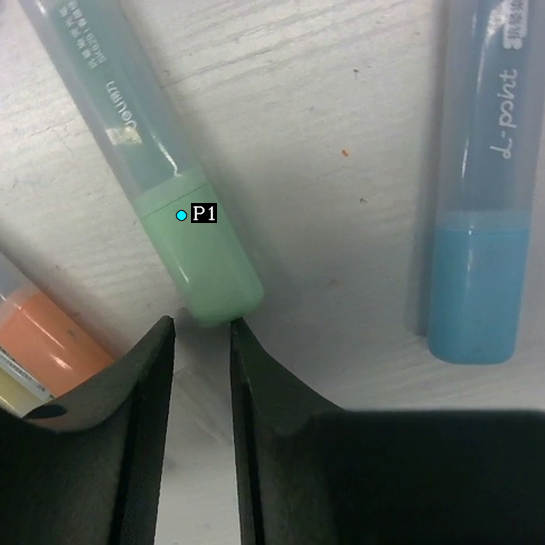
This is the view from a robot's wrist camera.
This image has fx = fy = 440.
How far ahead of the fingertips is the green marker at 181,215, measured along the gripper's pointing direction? 0.6 inches
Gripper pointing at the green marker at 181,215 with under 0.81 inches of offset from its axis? no
